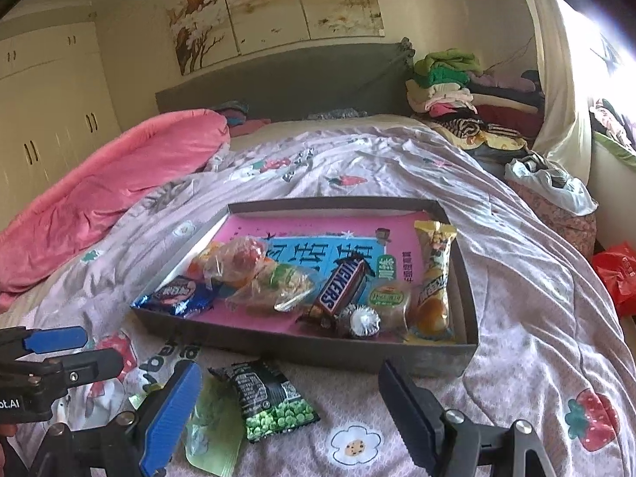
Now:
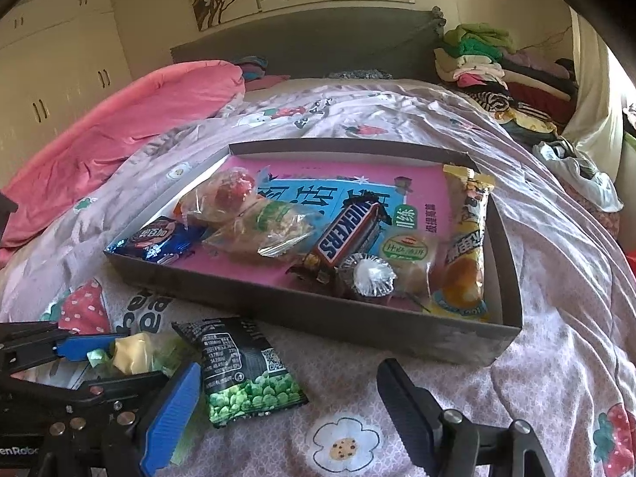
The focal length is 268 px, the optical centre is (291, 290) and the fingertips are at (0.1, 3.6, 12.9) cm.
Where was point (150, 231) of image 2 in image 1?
[172, 289]
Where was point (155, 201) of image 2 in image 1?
[171, 260]
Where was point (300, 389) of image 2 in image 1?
[314, 409]
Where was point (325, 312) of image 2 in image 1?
[330, 350]
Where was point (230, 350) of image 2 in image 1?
[257, 385]
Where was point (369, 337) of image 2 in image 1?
[364, 365]
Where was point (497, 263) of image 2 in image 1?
[461, 295]
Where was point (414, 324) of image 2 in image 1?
[397, 351]
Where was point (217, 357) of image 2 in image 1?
[248, 391]
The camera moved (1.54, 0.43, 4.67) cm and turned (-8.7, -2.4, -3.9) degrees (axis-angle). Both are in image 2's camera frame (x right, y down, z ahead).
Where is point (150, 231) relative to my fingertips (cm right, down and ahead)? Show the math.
Match in image 1: (172, 289)
Lens distortion: too large to triangulate
Depth ≈ 20.7 cm
Right of the camera ≈ -12.3 cm
Down from the camera ≈ -5.2 cm
Offset = (right, down, depth) - fingertips = (-12.3, -5.2, 20.7) - (0.1, 3.6, 12.9) = (-12.4, -8.8, 7.8) cm
Between the fingers? no
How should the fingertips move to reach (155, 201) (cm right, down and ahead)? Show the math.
Match in image 1: (171, 260)
Lens distortion: too large to triangulate
Depth ≈ 24.1 cm
Right of the camera ≈ -14.1 cm
Down from the camera ≈ -9.3 cm
Offset = (right, down, depth) - fingertips = (-14.1, -9.3, 24.1) - (0.1, 3.6, 12.9) = (-14.2, -12.9, 11.2) cm
Between the fingers? no
